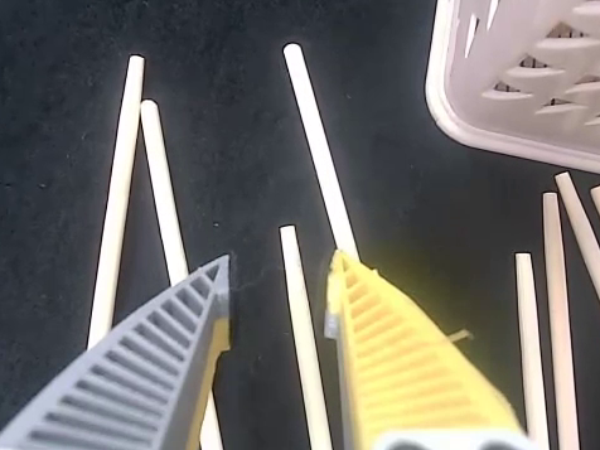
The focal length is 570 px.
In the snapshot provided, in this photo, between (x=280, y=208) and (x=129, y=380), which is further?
(x=280, y=208)

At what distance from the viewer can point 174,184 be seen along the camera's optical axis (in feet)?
0.578

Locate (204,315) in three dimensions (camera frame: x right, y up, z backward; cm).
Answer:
(-1.8, -1.7, -10.7)

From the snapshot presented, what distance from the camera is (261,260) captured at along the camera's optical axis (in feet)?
0.573

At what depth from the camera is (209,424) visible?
164 millimetres

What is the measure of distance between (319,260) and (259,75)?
0.209 ft

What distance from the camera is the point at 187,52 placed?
0.605ft

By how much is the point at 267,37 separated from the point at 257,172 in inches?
1.84

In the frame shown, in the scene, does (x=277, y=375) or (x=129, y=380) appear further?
(x=277, y=375)

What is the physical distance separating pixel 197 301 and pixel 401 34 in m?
0.126

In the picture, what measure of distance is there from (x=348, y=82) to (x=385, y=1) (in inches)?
1.30

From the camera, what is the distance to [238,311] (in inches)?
6.74

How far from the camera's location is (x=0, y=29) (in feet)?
0.592

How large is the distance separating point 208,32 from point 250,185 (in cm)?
5.4

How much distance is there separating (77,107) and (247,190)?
60 mm

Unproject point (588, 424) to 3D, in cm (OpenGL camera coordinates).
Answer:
(8.5, -5.9, -17.5)

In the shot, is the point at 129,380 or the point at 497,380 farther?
the point at 497,380

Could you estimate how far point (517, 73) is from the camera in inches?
5.74

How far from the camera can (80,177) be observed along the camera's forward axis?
17.4 centimetres

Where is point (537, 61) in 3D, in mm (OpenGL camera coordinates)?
(59, 40, -140)

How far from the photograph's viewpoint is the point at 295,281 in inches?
6.85
